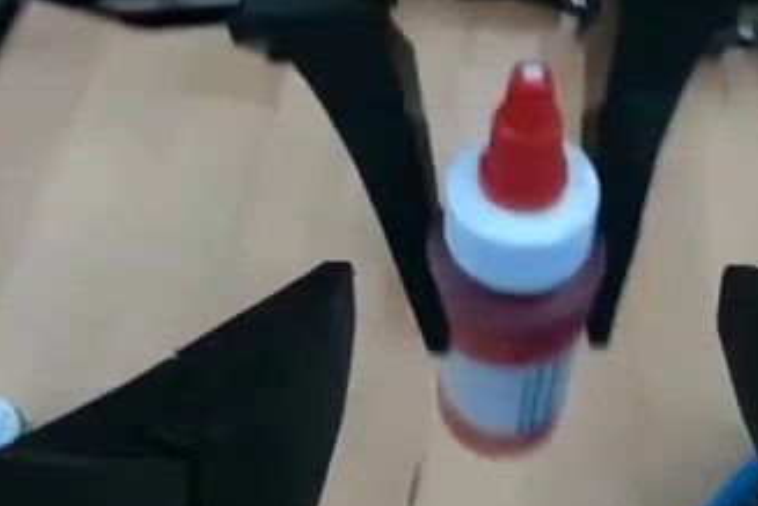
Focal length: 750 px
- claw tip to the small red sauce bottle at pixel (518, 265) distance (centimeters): 2
